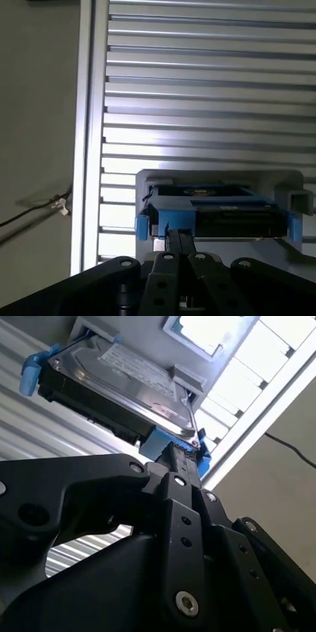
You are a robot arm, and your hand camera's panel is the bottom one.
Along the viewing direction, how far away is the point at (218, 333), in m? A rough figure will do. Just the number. 0.26
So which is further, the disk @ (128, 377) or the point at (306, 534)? point at (306, 534)
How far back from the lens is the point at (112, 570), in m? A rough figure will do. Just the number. 0.07
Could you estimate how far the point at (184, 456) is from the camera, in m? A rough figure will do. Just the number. 0.16
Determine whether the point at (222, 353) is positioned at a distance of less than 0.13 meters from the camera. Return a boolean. False
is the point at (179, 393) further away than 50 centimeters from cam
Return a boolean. False
